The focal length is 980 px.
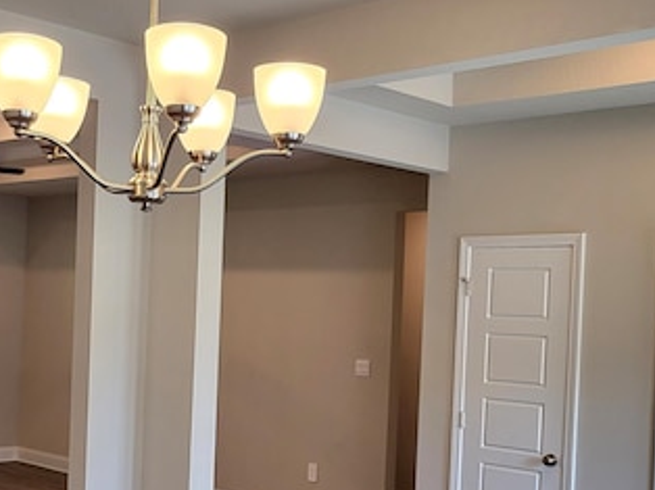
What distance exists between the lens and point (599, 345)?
5.05m

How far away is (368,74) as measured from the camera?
360 cm

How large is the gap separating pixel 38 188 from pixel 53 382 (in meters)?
1.89

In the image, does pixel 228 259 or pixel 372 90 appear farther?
pixel 228 259

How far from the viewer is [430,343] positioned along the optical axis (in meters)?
5.68

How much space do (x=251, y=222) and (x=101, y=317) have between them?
159 inches

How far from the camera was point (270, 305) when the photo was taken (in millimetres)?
7752

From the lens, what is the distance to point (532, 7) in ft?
10.5

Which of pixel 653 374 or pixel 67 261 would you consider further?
pixel 67 261

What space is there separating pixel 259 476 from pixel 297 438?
0.51m

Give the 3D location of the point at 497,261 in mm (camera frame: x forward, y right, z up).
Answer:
(5446, 914, -97)

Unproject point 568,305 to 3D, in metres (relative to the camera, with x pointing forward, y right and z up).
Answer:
(5.15, 1.22, -0.32)

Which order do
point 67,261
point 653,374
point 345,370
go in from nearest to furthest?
1. point 653,374
2. point 345,370
3. point 67,261

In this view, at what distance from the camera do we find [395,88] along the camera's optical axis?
4706mm

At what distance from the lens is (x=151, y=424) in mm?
4025

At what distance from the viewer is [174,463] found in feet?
12.9

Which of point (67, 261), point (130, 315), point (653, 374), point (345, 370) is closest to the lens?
point (130, 315)

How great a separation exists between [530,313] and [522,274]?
0.22 meters

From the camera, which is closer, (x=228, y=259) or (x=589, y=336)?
(x=589, y=336)

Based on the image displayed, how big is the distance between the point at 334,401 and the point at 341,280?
0.90 m

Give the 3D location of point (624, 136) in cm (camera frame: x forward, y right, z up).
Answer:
(506, 146, 53)

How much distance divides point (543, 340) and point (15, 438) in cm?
633

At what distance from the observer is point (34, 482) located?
8.46 meters
